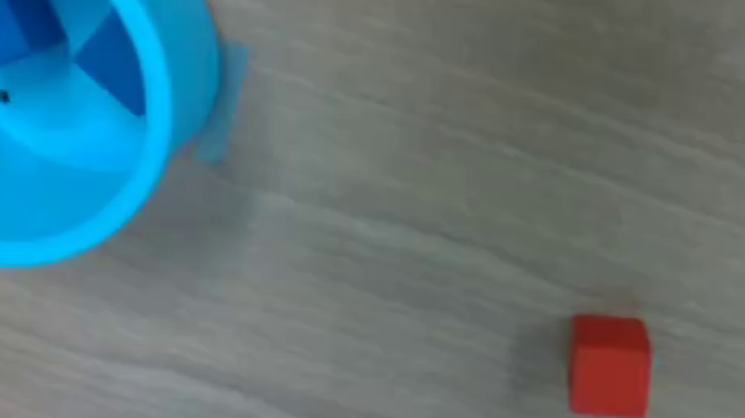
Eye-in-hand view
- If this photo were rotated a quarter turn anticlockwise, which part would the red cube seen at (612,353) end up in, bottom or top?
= top
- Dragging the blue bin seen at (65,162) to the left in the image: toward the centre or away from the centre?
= away from the centre
